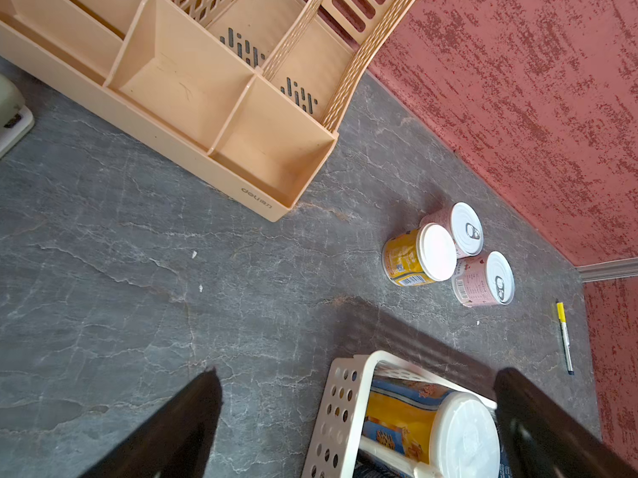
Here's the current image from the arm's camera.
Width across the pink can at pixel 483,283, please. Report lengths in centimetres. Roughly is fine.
10 cm.
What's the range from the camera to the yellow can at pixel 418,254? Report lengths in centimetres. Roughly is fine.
33 cm.
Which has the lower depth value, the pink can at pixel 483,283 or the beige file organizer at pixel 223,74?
The beige file organizer.
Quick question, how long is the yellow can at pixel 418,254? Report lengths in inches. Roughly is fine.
4 in.
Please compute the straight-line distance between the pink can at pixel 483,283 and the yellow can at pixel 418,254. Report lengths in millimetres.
150 mm.
